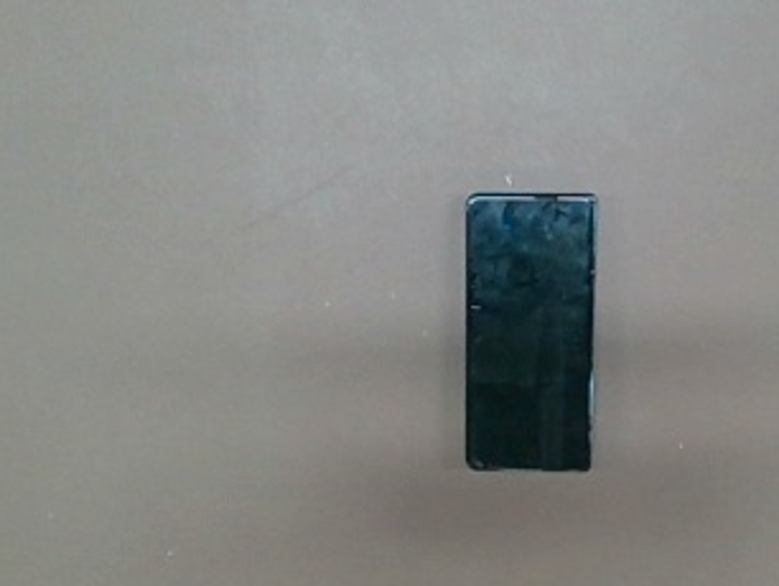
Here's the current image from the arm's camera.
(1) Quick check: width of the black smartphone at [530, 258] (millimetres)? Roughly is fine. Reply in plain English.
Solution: Approximately 70 mm.
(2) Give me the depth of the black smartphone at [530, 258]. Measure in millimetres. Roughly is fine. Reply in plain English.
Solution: Estimated at 552 mm.
